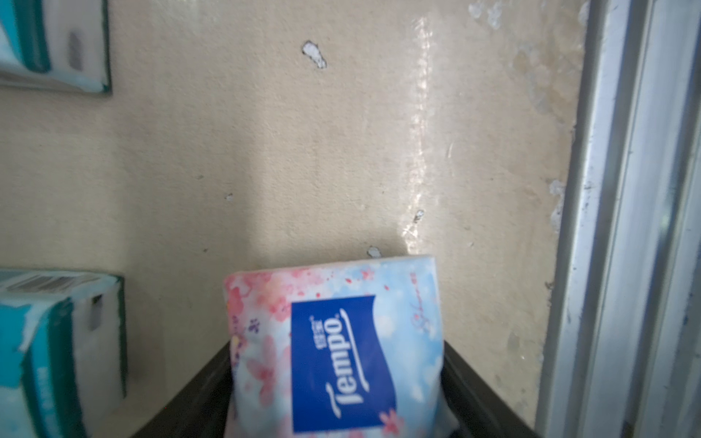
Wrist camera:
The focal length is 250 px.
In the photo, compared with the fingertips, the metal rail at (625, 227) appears higher.
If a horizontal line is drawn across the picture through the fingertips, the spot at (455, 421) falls below it.
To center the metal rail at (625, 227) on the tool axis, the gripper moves 13 centimetres to the right and 3 centimetres up.
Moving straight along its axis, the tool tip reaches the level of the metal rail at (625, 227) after 3 centimetres.
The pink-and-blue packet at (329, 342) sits 3 centimetres from the gripper's fingertips.
